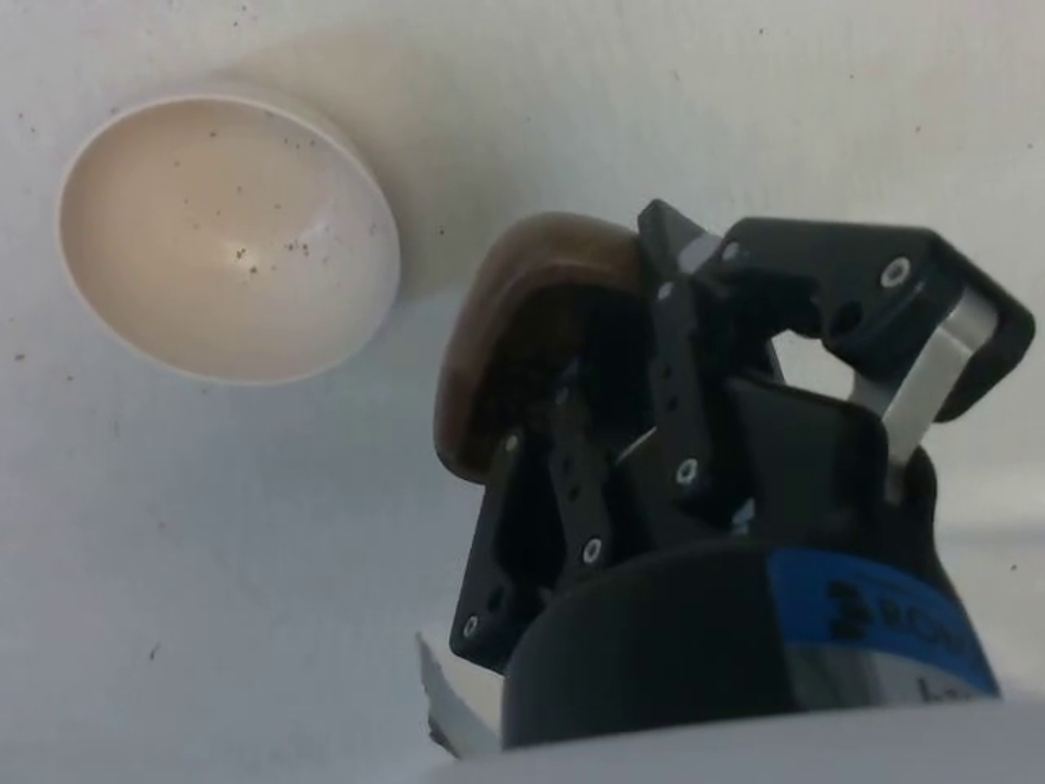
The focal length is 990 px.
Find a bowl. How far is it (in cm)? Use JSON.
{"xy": [231, 237], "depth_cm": 40.8}
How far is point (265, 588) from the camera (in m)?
0.55
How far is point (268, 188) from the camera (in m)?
0.40
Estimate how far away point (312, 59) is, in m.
0.37
